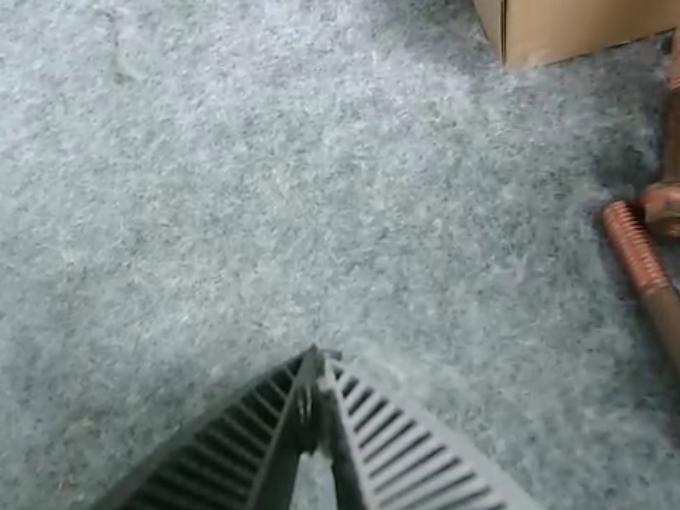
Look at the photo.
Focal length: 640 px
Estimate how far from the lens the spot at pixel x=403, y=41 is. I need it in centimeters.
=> Close to 23.0cm.
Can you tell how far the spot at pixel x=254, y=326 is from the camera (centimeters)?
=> Roughly 19.3cm.
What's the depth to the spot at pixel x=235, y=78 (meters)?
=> Somewhere near 0.241m.
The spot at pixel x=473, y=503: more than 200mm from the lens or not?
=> No
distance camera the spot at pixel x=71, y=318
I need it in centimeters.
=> It's about 21.0cm away.
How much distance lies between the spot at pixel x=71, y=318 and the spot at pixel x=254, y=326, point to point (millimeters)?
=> Close to 64mm.
